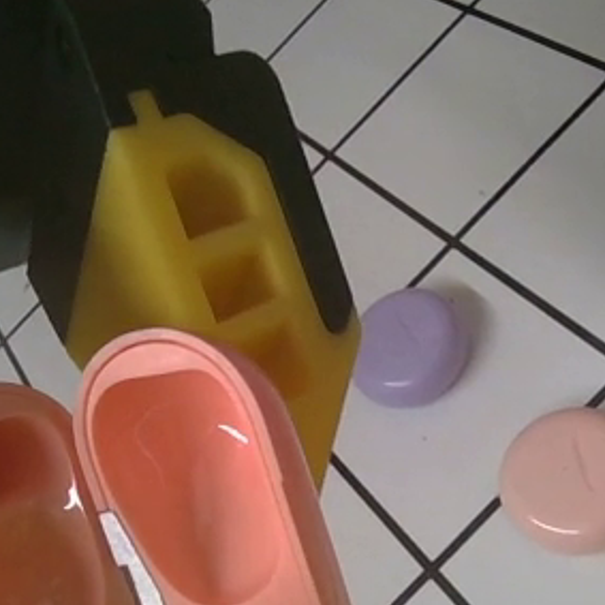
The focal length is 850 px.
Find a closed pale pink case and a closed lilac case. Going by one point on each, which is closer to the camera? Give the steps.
Closed pale pink case: at (578, 479), depth ≈ 26.6 cm
Closed lilac case: at (409, 345), depth ≈ 32.3 cm
Compare the depths: 26.6 < 32.3
Answer: closed pale pink case
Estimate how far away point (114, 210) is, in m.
0.105
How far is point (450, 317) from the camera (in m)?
0.324
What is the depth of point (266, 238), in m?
0.110
